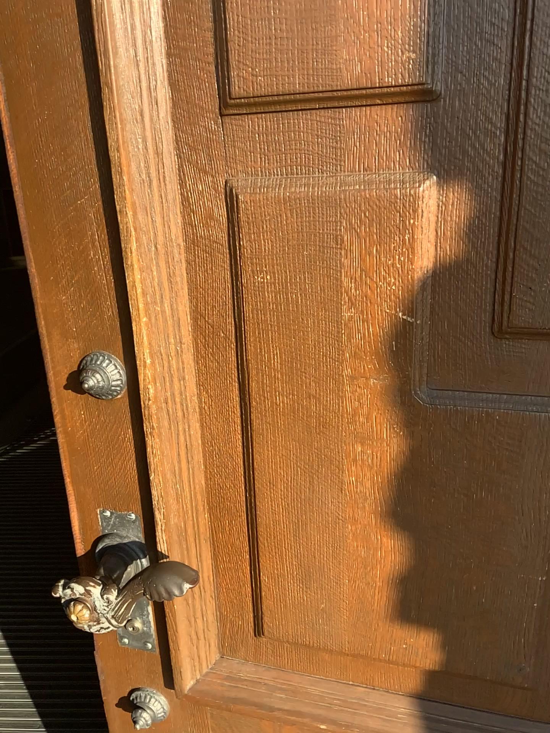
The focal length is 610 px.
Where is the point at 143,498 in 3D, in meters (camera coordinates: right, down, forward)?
(-0.16, 0.17, 0.76)

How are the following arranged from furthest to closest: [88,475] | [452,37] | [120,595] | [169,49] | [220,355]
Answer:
1. [88,475]
2. [120,595]
3. [220,355]
4. [169,49]
5. [452,37]

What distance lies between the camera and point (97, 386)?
0.73m

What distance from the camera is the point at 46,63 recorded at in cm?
62

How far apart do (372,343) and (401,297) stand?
0.05 m

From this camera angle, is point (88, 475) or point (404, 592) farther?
point (88, 475)

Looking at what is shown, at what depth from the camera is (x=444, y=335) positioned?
61cm

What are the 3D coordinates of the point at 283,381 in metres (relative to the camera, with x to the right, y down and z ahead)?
(0.01, 0.02, 0.66)

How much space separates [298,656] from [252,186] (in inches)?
23.3

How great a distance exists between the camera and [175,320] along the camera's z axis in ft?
2.24

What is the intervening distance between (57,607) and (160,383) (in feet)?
5.77

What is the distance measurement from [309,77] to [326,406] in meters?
0.32

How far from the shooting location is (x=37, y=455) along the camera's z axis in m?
3.14

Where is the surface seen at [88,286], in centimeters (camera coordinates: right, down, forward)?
(-21, -8, 70)

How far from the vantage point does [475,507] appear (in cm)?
65

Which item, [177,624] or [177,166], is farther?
[177,624]

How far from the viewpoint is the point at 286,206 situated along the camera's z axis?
1.97ft

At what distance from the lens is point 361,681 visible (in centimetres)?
79

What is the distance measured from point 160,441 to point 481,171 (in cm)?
45

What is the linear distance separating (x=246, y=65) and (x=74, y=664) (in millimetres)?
1850

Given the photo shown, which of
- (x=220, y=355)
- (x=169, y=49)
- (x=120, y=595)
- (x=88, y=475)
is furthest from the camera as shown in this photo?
(x=88, y=475)

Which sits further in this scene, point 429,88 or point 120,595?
point 120,595

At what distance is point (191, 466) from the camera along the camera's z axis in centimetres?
75
